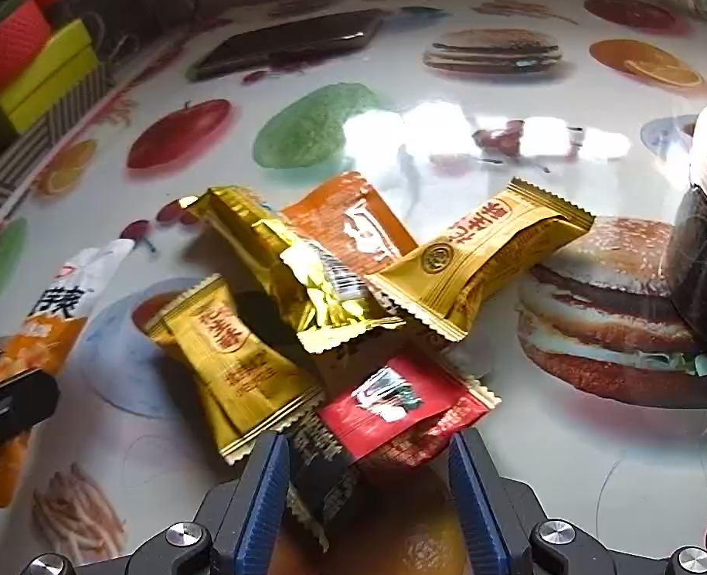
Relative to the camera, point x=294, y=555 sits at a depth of 12.1 centimeters.
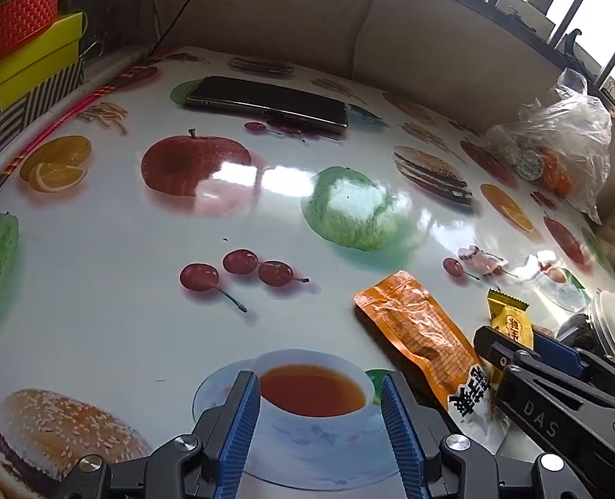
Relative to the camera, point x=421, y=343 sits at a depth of 16.7 centimeters.
